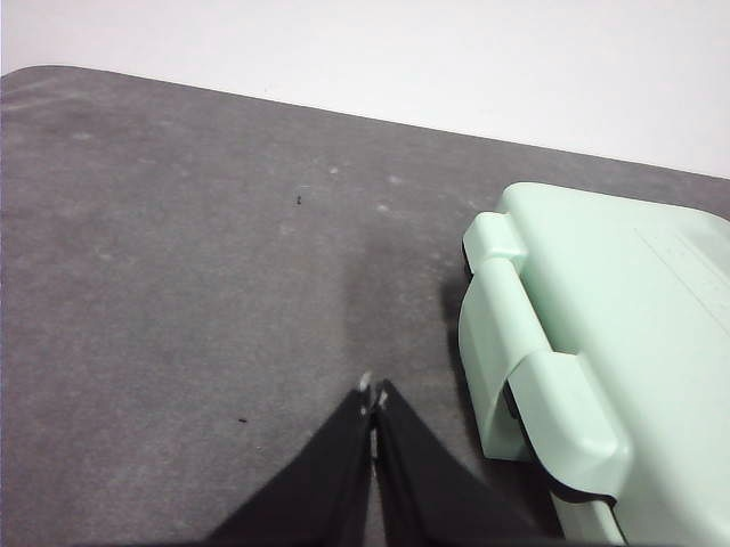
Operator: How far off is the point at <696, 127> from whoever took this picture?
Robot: 28.2 in
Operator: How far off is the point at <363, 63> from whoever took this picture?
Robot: 25.6 in
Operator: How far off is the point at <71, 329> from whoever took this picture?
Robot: 10.9 in
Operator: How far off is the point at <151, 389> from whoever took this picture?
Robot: 10.0 in
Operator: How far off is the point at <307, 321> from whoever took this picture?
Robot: 12.5 in
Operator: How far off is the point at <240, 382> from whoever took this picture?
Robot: 10.6 in
